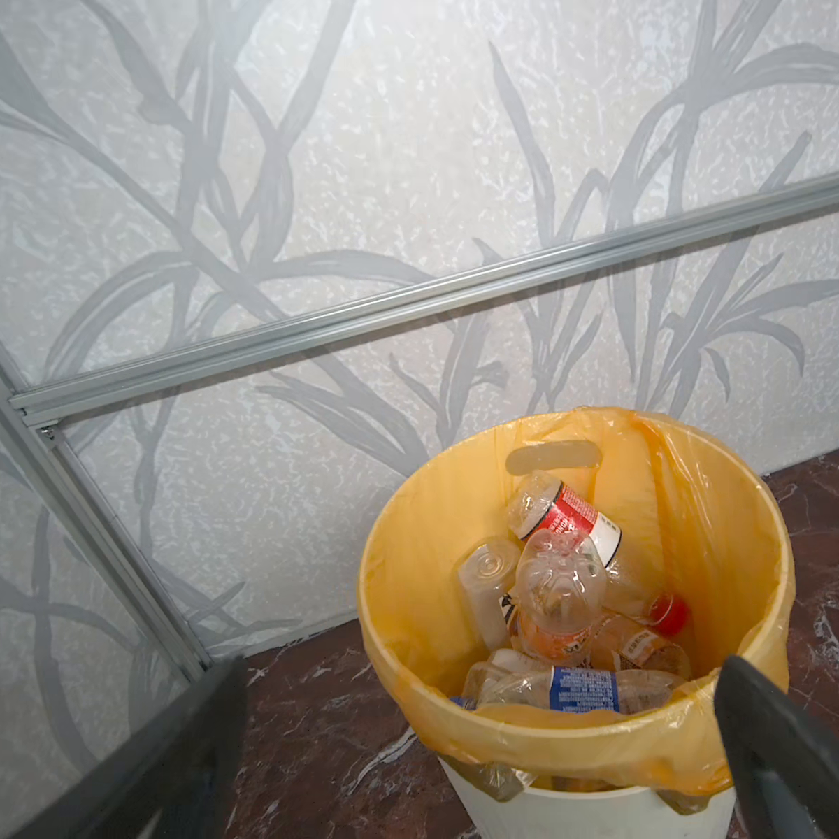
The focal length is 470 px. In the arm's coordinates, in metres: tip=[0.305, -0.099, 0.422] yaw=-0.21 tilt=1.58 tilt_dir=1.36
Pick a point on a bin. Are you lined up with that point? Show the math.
Bin: pixel (575, 718)
Where the gripper would land if lowered vertically: below the image
Offset right in the image ≈ 0.021 m
Offset up in the image ≈ 0.070 m
Image right, in the arm's axes = (cos(yaw), sin(yaw)) = (cos(-0.21), sin(-0.21)) = (0.978, -0.208)
Image up, in the arm's axes = (-sin(yaw), cos(yaw)) = (0.208, 0.978)
Move = offset right · image right + offset up · image up = 0.021 · (0.978, -0.208) + 0.070 · (0.208, 0.978) = (0.035, 0.064) m
New position = tip + move = (0.305, -0.099) + (0.035, 0.064) = (0.340, -0.035) m
Distance to move = √(0.035² + 0.064²) = 0.073 m
Lined up (within 0.02 m)? 0.073 ≥ 0.02, so no
